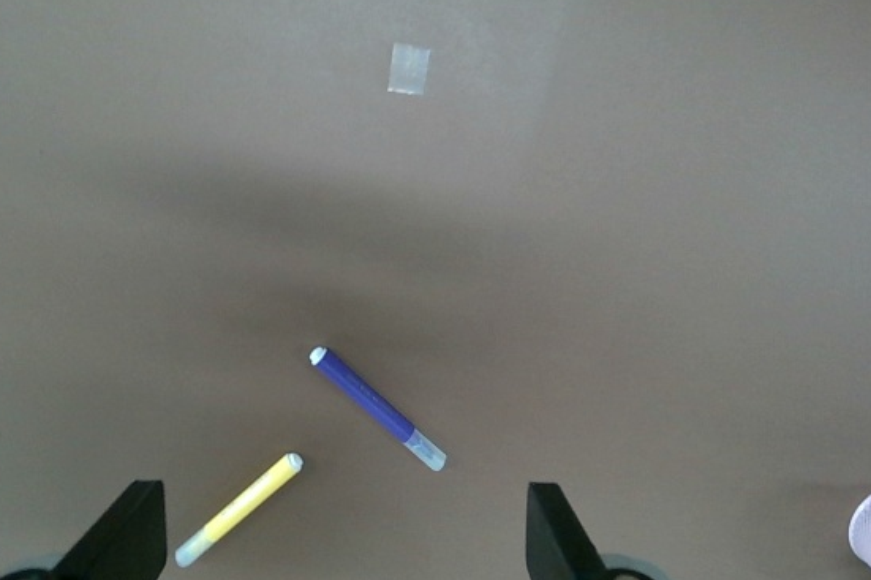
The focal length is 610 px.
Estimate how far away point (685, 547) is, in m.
0.50
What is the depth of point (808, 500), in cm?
49.0
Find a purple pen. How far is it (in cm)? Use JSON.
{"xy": [326, 361], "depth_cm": 44.2}
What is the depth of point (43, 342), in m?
0.45
